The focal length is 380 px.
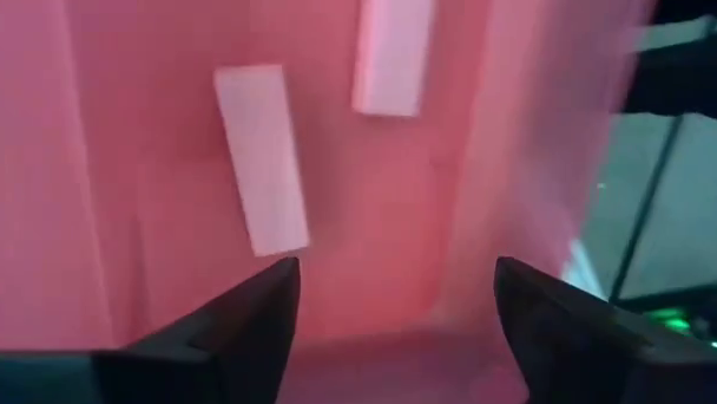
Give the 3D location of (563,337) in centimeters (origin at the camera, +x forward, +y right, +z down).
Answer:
(7.4, 4.1, 2.7)

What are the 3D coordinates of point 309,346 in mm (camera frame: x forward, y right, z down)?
(200, -26, 76)

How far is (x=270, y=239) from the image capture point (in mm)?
159

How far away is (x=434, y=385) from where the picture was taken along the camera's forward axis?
188mm

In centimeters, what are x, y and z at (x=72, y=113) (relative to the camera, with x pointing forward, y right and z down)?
(13.6, -10.1, -3.1)

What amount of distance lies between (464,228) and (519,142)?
54 mm

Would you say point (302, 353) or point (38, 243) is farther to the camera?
point (302, 353)

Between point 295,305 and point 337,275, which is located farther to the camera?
point 337,275

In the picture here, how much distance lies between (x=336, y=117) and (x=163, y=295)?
0.11m

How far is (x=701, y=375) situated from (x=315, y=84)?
14.9 cm

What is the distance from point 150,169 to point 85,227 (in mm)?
33

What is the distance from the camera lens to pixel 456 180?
0.650ft

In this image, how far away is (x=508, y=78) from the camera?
0.554ft

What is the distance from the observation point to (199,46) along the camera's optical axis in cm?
14.3

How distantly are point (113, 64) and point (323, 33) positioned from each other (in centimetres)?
7.8

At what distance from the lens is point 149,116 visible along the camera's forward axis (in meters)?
0.14

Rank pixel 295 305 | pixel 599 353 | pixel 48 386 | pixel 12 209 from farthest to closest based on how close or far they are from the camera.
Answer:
pixel 12 209
pixel 295 305
pixel 599 353
pixel 48 386

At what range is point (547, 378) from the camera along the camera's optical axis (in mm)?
80

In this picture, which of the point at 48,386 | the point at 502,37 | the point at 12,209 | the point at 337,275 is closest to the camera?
the point at 48,386

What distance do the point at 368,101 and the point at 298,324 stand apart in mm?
116

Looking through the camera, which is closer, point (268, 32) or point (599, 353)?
point (599, 353)

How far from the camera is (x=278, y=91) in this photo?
14.9 centimetres

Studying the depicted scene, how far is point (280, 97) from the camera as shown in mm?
150
